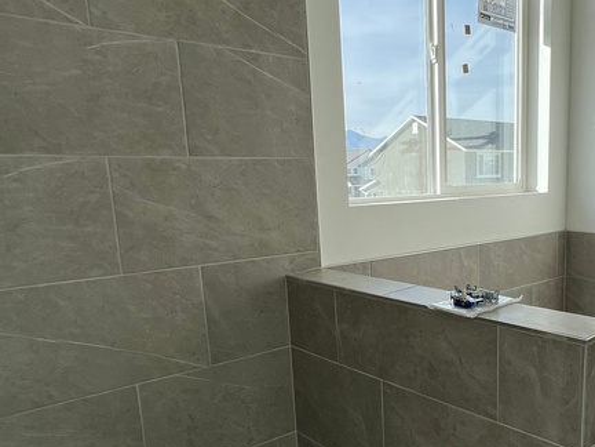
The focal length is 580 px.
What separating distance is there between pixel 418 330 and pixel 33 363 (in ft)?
3.09

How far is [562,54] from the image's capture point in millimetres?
2648

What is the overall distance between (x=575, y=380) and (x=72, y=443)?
1280mm

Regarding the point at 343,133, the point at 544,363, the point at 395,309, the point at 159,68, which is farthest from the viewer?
the point at 343,133

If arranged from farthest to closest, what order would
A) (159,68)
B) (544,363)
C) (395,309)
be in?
(159,68), (395,309), (544,363)

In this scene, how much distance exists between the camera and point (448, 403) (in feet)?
4.29

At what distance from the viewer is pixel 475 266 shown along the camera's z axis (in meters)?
2.35

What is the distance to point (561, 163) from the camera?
2.70 meters

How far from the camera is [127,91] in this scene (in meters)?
1.67

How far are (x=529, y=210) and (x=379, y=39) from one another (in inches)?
41.0

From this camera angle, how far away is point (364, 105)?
7.29 feet

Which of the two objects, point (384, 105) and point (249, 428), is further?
point (384, 105)

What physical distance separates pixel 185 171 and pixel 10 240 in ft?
1.45

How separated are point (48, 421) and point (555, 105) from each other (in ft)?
7.80

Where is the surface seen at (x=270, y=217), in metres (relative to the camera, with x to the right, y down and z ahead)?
(-0.06, -0.01, 1.88)

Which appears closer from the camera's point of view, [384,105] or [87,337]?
[87,337]

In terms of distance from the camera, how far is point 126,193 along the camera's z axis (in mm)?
1674

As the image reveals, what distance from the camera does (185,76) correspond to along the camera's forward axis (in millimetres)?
1741

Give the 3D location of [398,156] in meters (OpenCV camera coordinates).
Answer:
(0.42, -0.26, 2.32)

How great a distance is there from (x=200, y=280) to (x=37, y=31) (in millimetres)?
704

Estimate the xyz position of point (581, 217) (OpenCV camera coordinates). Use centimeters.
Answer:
(142, -4, 265)

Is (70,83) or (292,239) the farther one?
(292,239)

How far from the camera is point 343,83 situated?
6.69 ft
